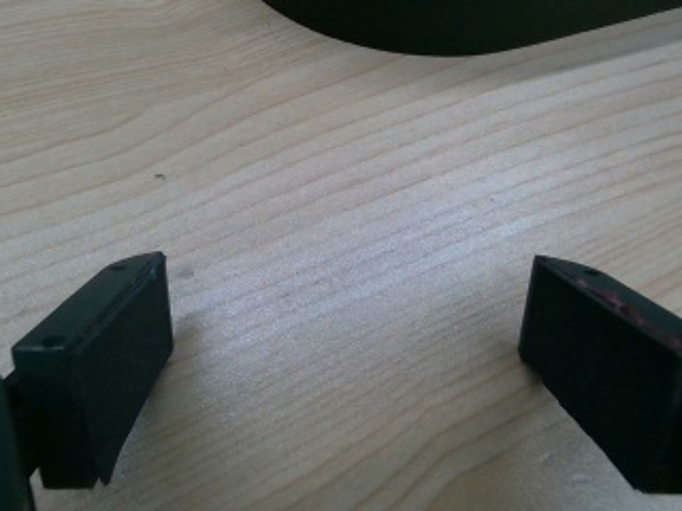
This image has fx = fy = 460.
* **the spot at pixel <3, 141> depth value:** 0.126m
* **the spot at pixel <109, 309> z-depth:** 0.065m
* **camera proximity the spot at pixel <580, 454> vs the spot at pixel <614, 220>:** The spot at pixel <580, 454>
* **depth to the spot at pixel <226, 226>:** 0.120m
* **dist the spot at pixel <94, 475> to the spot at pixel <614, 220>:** 0.136m
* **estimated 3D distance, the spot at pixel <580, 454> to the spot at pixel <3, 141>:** 0.169m
